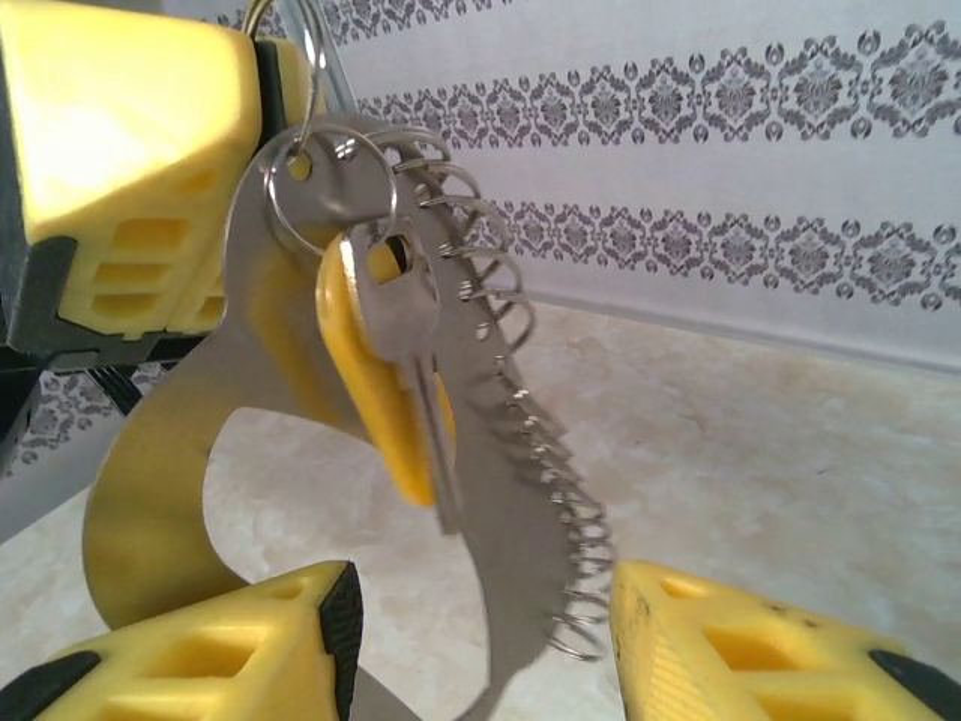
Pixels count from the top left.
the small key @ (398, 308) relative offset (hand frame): 1.2 cm to the left; 4.4 cm up; 0.7 cm forward
